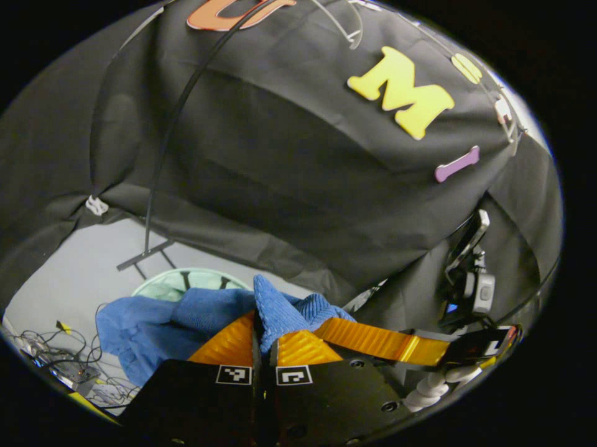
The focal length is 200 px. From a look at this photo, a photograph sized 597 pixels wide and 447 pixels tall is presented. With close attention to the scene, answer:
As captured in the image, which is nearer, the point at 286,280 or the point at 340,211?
the point at 340,211

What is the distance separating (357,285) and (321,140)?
880 mm

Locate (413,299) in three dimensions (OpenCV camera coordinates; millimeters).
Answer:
(618, 432, 840)

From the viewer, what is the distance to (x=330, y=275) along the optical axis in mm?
1064

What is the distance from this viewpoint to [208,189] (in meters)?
0.678

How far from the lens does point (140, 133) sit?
0.464m

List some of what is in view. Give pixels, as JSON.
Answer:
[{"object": "blue knitted garment", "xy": [162, 320]}]

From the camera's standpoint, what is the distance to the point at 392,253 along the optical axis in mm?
866

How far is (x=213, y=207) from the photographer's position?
2.454ft

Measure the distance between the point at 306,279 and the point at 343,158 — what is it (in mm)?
733

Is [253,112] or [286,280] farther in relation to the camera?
[286,280]

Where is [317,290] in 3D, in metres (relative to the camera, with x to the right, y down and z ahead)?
(0.119, 0.431, 1.082)

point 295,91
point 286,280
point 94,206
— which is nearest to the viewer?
point 295,91

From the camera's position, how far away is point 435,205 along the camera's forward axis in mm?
666

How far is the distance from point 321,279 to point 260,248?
16.00 inches

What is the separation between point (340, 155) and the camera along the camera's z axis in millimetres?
582

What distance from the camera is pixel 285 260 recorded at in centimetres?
96.4

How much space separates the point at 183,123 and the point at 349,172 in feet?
1.851
